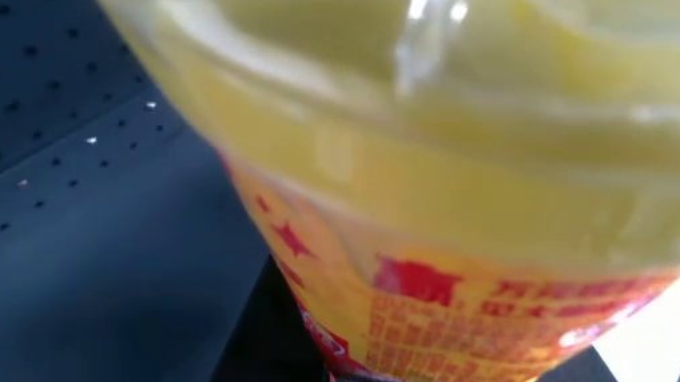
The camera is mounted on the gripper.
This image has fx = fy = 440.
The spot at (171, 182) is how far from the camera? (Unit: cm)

33.6 centimeters from the camera.

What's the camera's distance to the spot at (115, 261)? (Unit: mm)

The spot at (115, 261) sits about 294 millimeters away.

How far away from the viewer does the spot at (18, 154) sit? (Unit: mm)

Looks like 274 millimeters.

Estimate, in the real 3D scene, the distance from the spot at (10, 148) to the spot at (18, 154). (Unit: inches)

Looks like 0.3 inches.

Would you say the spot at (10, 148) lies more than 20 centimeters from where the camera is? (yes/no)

Yes

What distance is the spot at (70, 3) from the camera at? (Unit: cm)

It's 25.2 centimeters away.

